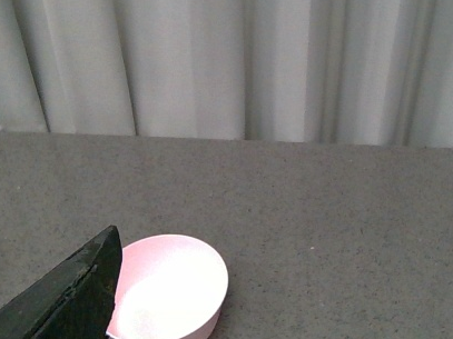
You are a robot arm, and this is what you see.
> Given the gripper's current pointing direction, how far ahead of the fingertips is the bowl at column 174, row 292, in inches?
~9.1 in
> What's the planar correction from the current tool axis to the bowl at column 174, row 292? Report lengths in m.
left by 0.093 m, down by 0.288 m
